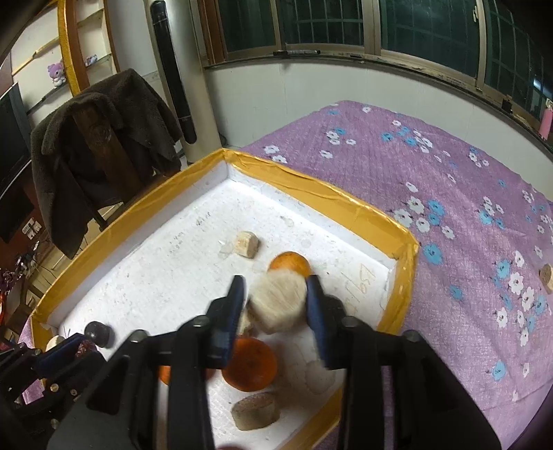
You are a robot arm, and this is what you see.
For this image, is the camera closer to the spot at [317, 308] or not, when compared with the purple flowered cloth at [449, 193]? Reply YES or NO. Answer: YES
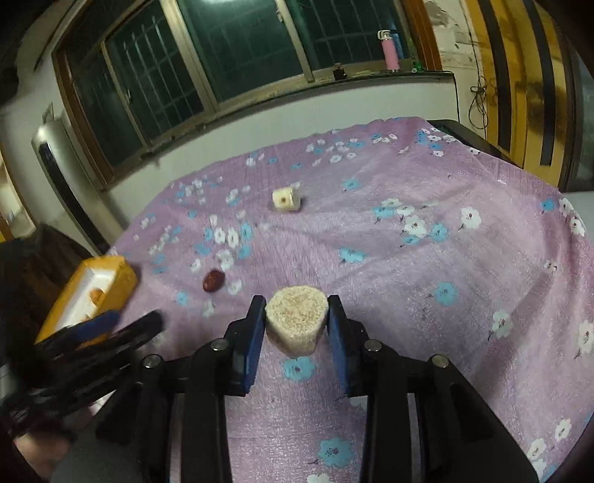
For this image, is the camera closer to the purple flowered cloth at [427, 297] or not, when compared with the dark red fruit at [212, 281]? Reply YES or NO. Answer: YES
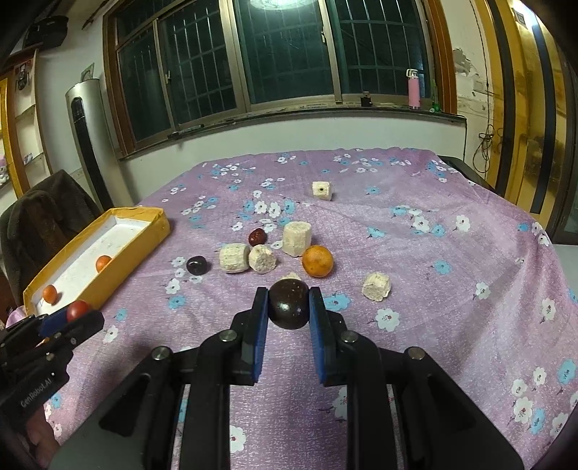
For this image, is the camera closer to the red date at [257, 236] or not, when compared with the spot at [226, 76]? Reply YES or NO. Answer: YES
